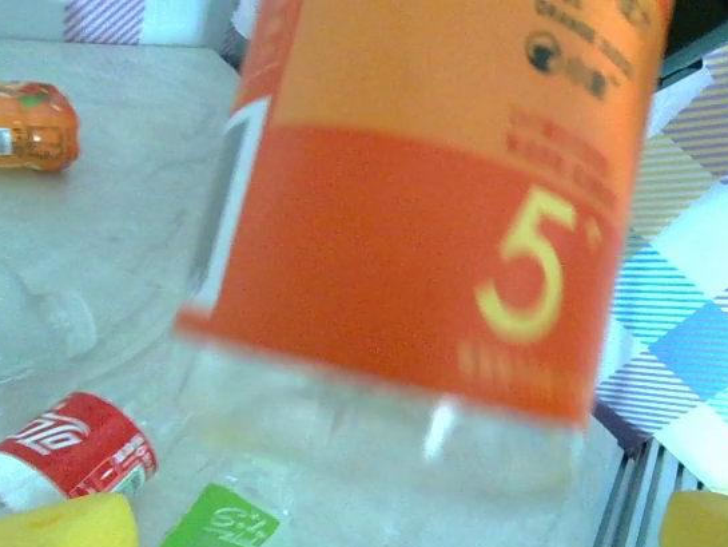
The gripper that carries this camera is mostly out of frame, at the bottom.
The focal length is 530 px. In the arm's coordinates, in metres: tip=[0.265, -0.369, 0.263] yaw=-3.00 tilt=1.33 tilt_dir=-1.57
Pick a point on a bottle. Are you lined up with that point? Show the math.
Bottle: pixel (420, 203)
Where the gripper would land if lowered vertically: (397, 521)
Gap right in the picture ≈ -0.029 m, ignoring height (the point only appears right of the landing spot because of the viewpoint)
Gap up in the picture ≈ 0.001 m
Picture right, in the arm's axes = (cos(yaw), sin(yaw)) = (cos(-3.00), sin(-3.00)) = (-0.990, -0.141)
Picture up, in the arm's axes = (-sin(yaw), cos(yaw)) = (0.141, -0.990)
Move = gap right × picture right + gap up × picture up = -0.029 × (-0.990, -0.141) + 0.001 × (0.141, -0.990) = (0.029, 0.003) m
New position = tip + move = (0.265, -0.369) + (0.029, 0.003) = (0.294, -0.366) m
Distance to move = √(0.029² + 0.003²) = 0.029 m
Lined up (within 0.02 m)? 0.029 ≥ 0.02, so no
